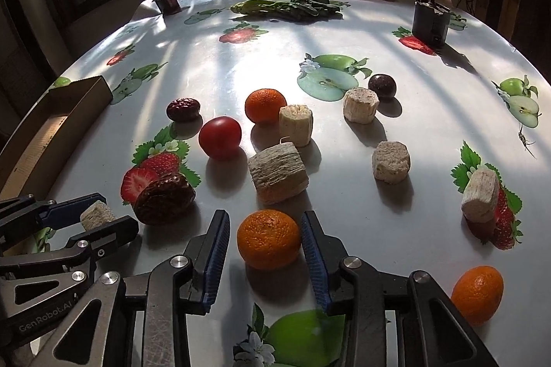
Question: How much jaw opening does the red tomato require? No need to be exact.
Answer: Approximately 3 centimeters

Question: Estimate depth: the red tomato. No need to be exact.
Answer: Approximately 16 centimeters

